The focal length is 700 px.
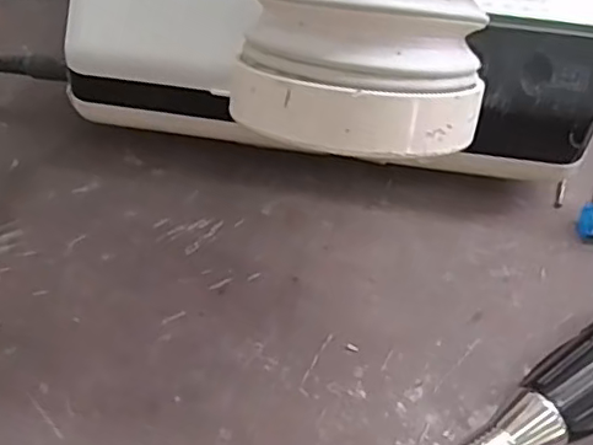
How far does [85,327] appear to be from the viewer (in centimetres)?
23.0

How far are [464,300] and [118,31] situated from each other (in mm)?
158

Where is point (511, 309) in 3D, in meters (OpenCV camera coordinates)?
(0.075, 0.031, 0.250)

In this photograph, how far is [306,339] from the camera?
23.5 cm

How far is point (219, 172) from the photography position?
0.278 meters

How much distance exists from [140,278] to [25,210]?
2.24 inches

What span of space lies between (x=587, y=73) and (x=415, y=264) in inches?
3.40

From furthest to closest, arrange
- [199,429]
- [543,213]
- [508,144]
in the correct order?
[543,213] > [508,144] > [199,429]

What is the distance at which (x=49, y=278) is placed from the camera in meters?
0.242

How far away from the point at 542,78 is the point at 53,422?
196 mm

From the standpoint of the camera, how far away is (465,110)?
0.166 m

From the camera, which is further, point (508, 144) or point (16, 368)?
point (508, 144)

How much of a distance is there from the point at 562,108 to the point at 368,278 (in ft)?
0.287

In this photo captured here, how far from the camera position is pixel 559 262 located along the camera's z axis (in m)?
0.266

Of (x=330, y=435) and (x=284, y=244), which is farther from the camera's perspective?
(x=284, y=244)

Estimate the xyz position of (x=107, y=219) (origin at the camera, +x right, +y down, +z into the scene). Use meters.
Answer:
(-0.073, -0.001, 0.260)

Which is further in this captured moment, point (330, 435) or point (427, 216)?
point (427, 216)

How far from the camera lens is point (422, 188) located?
28.2 cm

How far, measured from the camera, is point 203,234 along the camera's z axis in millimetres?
259

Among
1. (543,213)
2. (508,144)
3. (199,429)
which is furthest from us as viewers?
(543,213)

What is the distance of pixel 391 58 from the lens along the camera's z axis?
15.4 centimetres

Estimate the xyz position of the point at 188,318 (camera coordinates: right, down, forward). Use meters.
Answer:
(-0.038, 0.033, 0.236)

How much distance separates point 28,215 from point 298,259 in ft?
0.342
